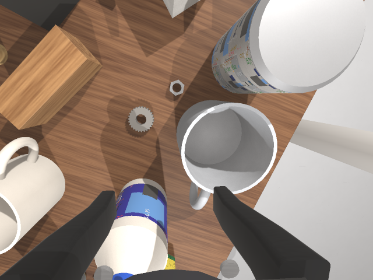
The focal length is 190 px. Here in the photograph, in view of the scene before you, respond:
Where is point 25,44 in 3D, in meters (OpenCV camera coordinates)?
(-0.185, -0.110, 0.198)

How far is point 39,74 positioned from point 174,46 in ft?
0.47

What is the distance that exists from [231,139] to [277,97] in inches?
2.97

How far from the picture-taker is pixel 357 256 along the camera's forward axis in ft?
4.72

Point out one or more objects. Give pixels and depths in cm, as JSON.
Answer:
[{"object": "nut", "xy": [180, 84], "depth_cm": 22.1}, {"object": "block", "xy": [45, 80], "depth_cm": 16.8}, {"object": "bottle", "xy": [137, 231], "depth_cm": 15.9}, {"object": "can", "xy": [289, 45], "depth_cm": 12.6}, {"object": "gear", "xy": [134, 120], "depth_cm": 22.3}, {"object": "mug", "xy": [224, 147], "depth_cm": 25.1}]

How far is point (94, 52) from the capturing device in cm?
20.9

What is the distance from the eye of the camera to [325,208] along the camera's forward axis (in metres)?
1.32

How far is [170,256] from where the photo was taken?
28.2 cm

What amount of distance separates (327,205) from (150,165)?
4.825 feet

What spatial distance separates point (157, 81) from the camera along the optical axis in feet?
0.74

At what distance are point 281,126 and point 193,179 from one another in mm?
150

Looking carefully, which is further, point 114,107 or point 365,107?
point 365,107

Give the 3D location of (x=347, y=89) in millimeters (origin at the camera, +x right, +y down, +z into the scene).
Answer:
(873, -279, 1141)

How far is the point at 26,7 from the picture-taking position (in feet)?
0.49

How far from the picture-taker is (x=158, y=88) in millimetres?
227

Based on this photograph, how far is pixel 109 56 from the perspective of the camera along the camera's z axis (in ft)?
0.69
